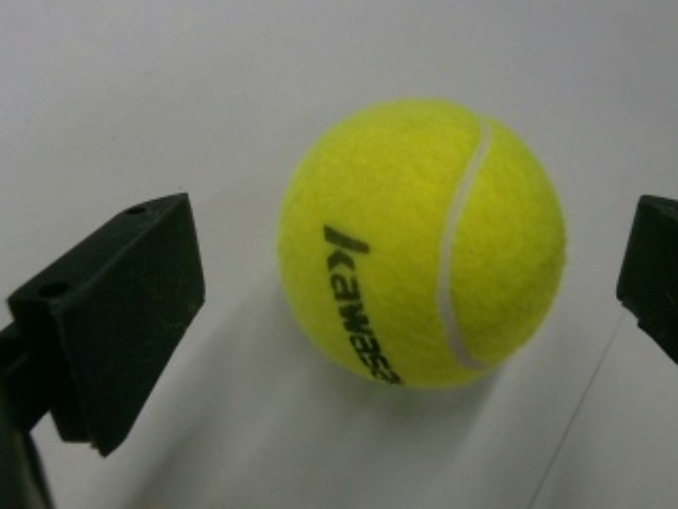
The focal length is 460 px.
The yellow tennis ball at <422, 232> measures 2.3 in across.
